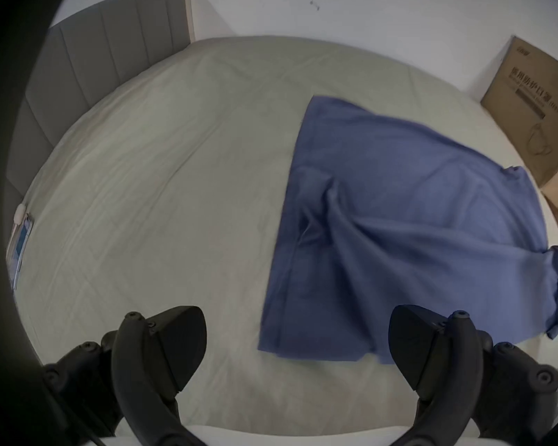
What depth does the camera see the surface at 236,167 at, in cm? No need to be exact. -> 21 cm
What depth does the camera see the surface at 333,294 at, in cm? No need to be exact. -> 15 cm
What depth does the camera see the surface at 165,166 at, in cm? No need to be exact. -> 21 cm
